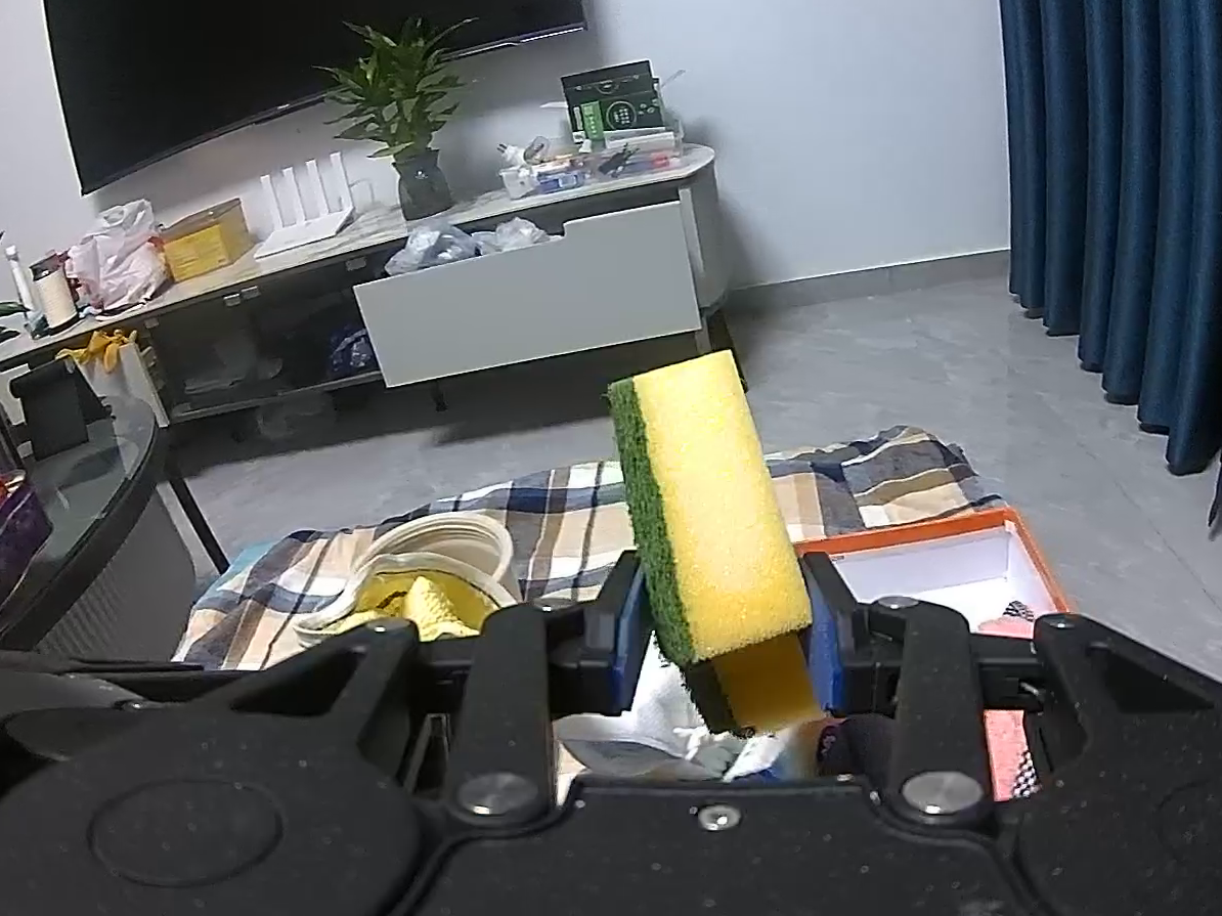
[request] I'm about to grab the sponge @ x=728, y=598. How wide is it?
[1] 4.1 inches
[2] 2.0 inches
[3] 1.0 inches
[reply] 3
[request] What is the real-world size of the sponge @ x=728, y=598 at its longest?
[1] 5.0 inches
[2] 2.8 inches
[3] 0.9 inches
[4] 1.6 inches
[reply] 2
[request] Depth estimate for the plaid blanket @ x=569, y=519, please.
[1] 20.5 inches
[2] 12.5 inches
[reply] 1
[request] Guess how far the sponge @ x=728, y=598 is from the lens.
[1] 2.2 inches
[2] 4.8 inches
[reply] 2
